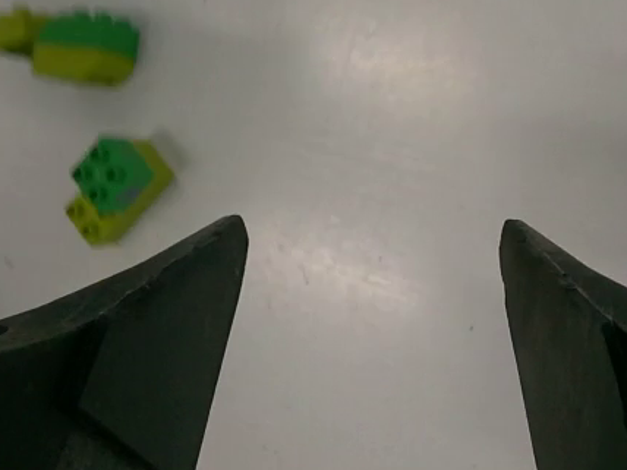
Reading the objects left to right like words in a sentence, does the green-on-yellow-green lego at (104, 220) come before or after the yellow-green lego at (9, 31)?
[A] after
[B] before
A
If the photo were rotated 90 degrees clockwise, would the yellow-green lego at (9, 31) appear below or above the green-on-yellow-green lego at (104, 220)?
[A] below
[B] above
B
